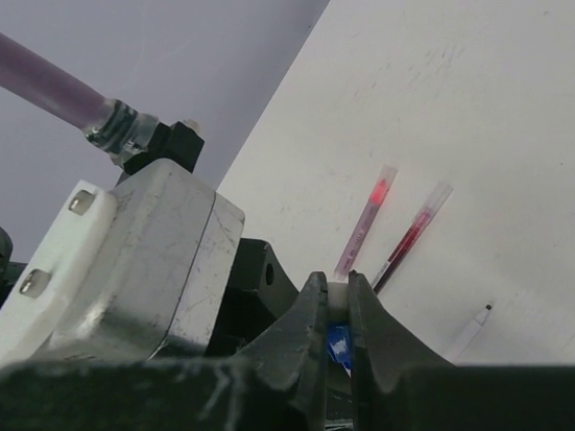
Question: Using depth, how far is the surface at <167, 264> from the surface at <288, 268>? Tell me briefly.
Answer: Roughly 14.4 inches.

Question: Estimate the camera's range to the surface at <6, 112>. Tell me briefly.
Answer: Depth: 23.1 inches.

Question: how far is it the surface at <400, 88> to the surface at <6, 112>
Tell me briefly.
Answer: Around 18.4 inches.

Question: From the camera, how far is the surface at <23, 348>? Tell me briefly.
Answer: 3.5 inches.

